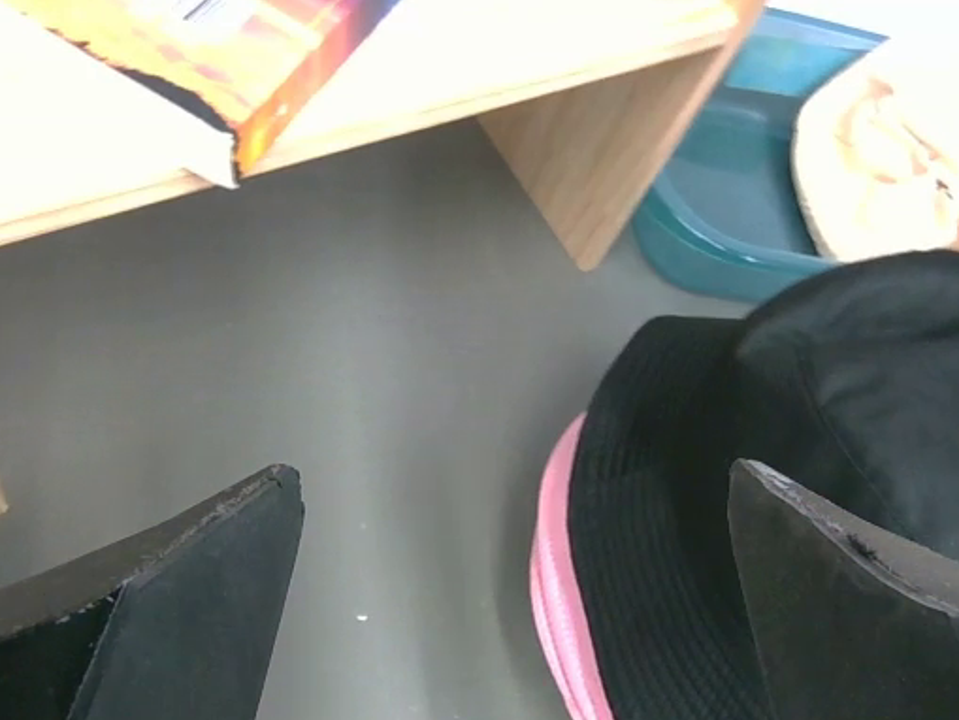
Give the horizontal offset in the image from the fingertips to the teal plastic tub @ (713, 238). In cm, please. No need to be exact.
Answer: Roughly 12 cm right.
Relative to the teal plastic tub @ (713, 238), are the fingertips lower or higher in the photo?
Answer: The fingertips are lower in the photo.
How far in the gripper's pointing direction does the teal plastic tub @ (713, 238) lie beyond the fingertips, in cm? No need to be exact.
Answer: Looks like 28 cm.
